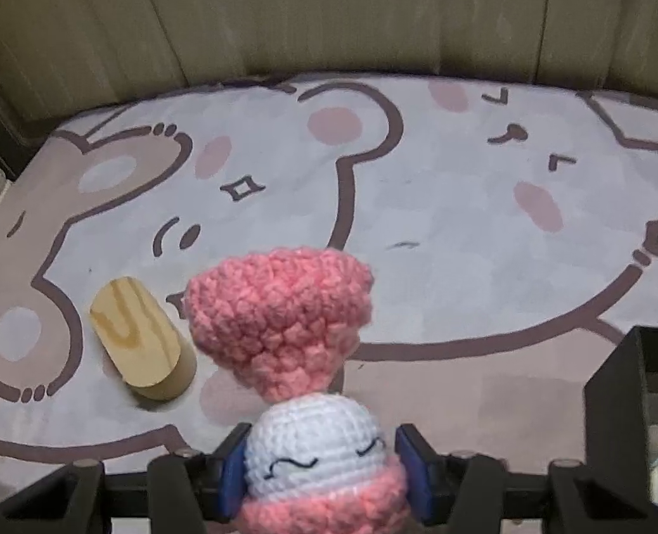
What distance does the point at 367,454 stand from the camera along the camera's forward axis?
11.0cm

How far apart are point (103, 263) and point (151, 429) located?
14.8 cm

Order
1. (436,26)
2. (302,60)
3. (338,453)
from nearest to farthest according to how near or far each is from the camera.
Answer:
(338,453) < (436,26) < (302,60)

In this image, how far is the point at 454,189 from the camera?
1.063ft

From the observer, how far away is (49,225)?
0.38 metres

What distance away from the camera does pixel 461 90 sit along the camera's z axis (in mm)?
383

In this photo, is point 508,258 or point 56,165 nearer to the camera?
point 508,258

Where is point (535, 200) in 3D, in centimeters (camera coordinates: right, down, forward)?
(14.6, -5.0, 31.1)

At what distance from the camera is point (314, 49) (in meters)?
0.41

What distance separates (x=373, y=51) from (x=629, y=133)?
9.45 inches

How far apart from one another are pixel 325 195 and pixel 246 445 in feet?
0.79

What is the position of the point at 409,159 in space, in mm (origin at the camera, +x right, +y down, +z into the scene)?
(60, -81, 345)

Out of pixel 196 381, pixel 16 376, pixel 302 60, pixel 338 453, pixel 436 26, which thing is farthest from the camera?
pixel 302 60

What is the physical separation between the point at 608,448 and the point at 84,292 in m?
0.35

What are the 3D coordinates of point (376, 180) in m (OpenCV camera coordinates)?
(0.034, -0.063, 0.337)

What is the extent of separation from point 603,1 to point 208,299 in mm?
396

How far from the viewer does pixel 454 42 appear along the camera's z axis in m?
0.38

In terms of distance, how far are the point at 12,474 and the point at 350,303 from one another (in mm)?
283

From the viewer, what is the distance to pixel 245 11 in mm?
381

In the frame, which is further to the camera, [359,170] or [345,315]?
[359,170]

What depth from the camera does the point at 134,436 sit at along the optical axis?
25.1 centimetres

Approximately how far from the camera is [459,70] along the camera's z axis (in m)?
0.40

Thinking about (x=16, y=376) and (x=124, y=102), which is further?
(x=124, y=102)
